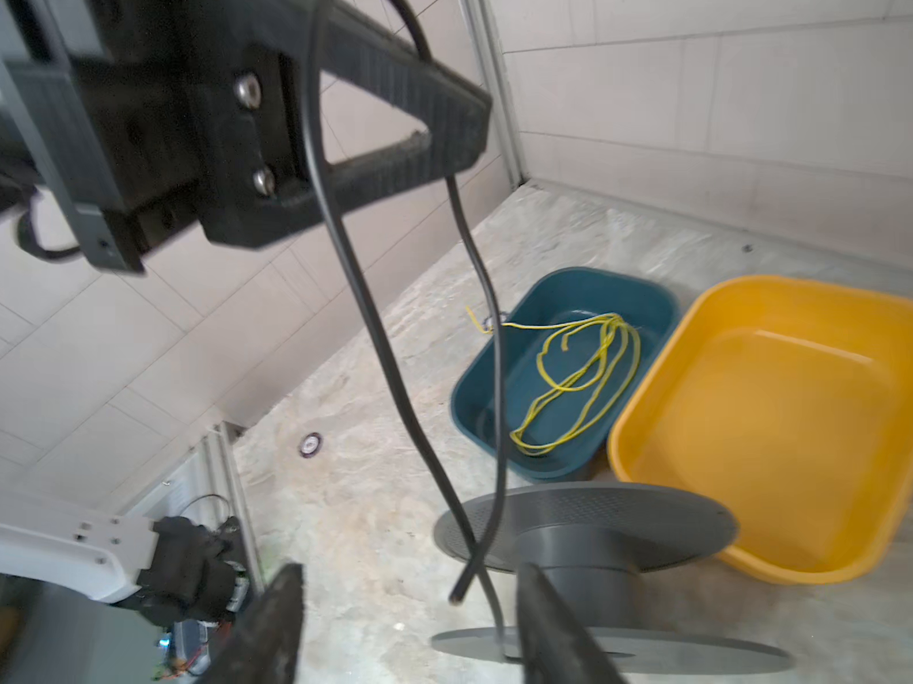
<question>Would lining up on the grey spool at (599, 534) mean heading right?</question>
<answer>yes</answer>
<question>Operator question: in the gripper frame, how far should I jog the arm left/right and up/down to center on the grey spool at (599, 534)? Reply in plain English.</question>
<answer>Aligning the claw with the grey spool at (599, 534) in gripper coordinates takes 12.2 centimetres to the right and 11.1 centimetres down.</answer>
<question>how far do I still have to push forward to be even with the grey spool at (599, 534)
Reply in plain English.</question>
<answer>The approach-axis offset between the TCP and the grey spool at (599, 534) is 11.0 centimetres.</answer>
